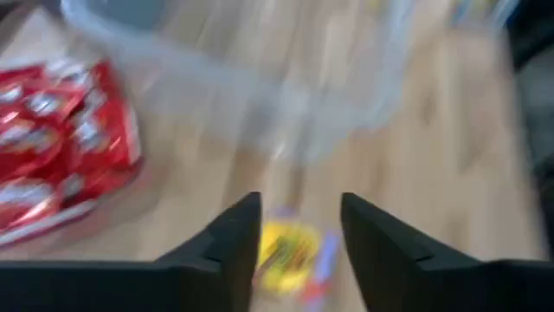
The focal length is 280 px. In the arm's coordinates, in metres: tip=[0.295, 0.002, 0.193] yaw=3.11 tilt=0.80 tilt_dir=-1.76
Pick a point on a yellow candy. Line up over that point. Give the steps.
Yellow candy: pixel (286, 251)
Where the gripper would land: (259, 259)
Error right in the image ≈ 0.028 m
Error up in the image ≈ 0.008 m
Image right, in the arm's axes = (cos(yaw), sin(yaw)) = (cos(3.11), sin(3.11)) = (-1.000, 0.032)
Image up, in the arm's axes = (-sin(yaw), cos(yaw)) = (-0.032, -1.000)
Move = error right · image right + error up · image up = 0.028 · (-1.000, 0.032) + 0.008 · (-0.032, -1.000) = (-0.028, -0.007) m
New position = tip + move = (0.295, 0.002) + (-0.028, -0.007) = (0.267, -0.005) m
Distance to move = √((-0.028)² + (-0.007)²) = 0.029 m
Lined up before moving (within 0.02 m)? 0.029 ≥ 0.02, so no
